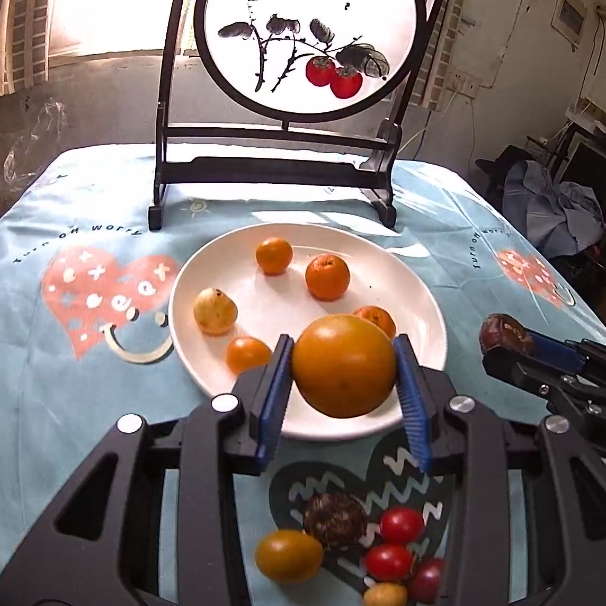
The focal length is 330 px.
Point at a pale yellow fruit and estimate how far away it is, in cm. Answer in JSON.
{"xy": [215, 311], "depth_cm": 24.9}
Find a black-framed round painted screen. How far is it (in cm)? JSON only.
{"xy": [311, 19], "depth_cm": 33.1}
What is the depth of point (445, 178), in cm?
70.2
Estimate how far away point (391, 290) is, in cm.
36.2
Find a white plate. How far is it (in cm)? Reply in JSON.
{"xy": [395, 263], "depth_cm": 37.1}
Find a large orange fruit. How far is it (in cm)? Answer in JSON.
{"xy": [345, 366], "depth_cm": 9.9}
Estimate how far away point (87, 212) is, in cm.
33.2
